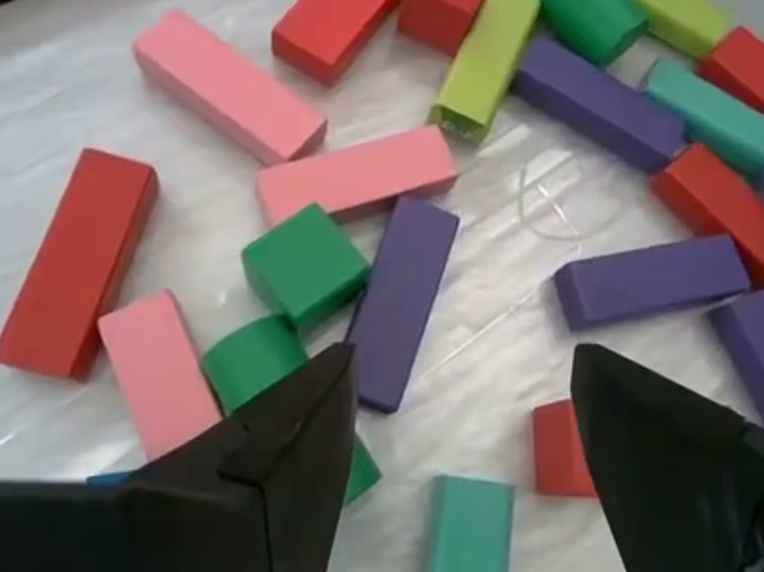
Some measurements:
**longest dimension the pink block located at (230, 91)
Answer in centimeters. Don't use digits.**
Eight centimetres.

**Planning a pinch grasp: is the pink block located at (230, 91) narrower than the 1.4 centimetres finger gap?**
No.

